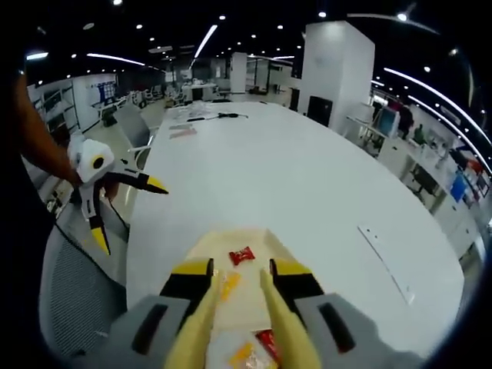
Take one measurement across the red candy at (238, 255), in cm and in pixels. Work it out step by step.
Real size ≈ 4.4 cm
Edge pixels: (230, 259), (252, 251)
Size in pixels = √((252 − 230)² + (259 − 251)²) = 23 px
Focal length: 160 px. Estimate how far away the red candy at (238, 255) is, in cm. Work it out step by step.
Depth = focal length × real size / size in pixels = 160 × 4.4 / 23 = 30.6 cm
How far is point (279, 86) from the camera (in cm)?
529.9
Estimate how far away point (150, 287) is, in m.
0.226
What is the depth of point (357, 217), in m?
0.383
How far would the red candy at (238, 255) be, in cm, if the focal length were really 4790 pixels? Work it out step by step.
Depth = focal length × real size / size in pixels = 4790 × 4.4 / 23 = 916.3 cm
